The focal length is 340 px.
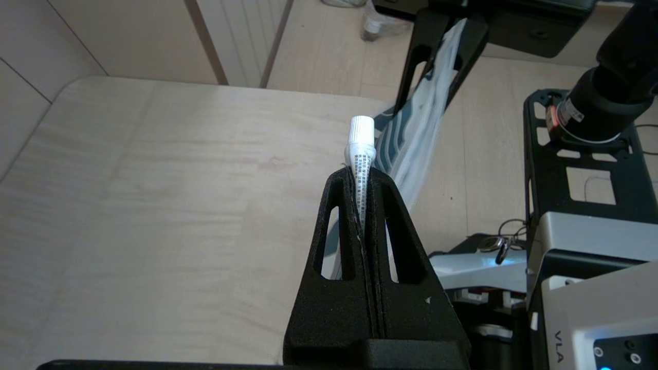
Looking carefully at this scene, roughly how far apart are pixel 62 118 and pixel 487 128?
124.2 cm

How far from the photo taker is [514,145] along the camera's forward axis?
1.197m

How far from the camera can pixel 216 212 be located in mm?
283

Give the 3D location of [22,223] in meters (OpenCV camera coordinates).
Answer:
(-0.260, 0.031, 0.280)

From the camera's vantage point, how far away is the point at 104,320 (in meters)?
0.244

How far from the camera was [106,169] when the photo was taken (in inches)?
11.98

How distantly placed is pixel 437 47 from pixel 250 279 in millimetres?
204

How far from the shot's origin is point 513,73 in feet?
4.424

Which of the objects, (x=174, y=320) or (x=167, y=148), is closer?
(x=174, y=320)

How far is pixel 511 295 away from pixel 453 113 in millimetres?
716

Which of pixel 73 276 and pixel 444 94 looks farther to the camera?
pixel 73 276

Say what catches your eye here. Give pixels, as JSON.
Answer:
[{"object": "slim white tube", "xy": [360, 149]}]

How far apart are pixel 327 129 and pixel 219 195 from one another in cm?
11.6

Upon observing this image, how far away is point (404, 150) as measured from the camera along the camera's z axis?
156 millimetres

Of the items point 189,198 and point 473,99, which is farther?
point 473,99

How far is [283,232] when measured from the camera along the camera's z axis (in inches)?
10.76

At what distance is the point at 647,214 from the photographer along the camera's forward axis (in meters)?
0.434

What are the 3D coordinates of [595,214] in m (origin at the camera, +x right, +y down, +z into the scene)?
(0.353, 0.035, 0.436)
